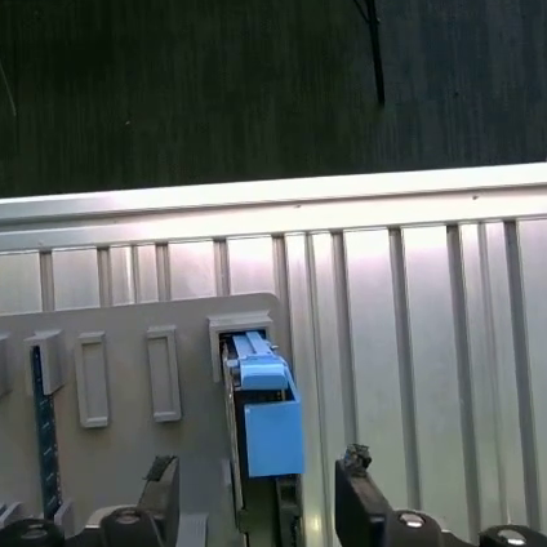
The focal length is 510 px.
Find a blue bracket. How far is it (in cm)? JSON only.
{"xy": [272, 421], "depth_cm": 18.6}
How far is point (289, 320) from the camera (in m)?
0.34
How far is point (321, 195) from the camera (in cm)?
34.5
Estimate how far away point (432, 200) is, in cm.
34.6
